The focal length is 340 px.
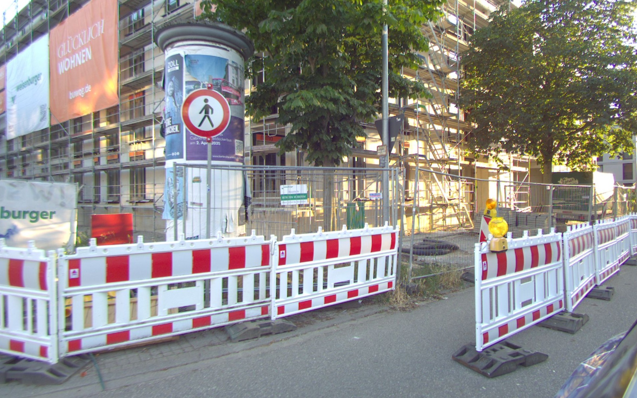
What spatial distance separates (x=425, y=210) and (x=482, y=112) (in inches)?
206

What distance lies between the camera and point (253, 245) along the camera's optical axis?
12.5 meters

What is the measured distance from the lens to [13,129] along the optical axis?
26373 mm

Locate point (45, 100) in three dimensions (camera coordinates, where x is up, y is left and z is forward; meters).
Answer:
(6.33, 18.26, 22.74)

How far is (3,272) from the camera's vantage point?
272 inches

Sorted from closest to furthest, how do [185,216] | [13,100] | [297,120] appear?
[185,216] → [297,120] → [13,100]

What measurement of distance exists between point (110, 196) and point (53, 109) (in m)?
7.42

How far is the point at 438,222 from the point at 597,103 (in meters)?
8.30

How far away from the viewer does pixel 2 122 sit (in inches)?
1257

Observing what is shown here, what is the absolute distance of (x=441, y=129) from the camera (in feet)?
59.8

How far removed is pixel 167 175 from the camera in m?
5.76

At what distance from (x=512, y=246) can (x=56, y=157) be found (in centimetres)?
3025

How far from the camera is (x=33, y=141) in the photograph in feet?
79.1

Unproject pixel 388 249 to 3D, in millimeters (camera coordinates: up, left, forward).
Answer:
(-1415, -2033, 9979)

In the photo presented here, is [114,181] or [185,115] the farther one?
[114,181]

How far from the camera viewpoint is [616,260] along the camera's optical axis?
6.78 m

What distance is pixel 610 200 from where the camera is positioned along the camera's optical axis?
15.5 m

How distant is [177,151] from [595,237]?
23.7ft

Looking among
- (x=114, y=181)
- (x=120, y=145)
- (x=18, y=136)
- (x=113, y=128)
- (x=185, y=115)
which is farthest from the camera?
(x=18, y=136)

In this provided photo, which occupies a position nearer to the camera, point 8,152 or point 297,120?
point 297,120

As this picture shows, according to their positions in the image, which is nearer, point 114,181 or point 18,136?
point 114,181

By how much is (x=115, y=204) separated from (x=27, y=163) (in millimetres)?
16060

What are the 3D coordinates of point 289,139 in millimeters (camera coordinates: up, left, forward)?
(1224, 618, 7241)
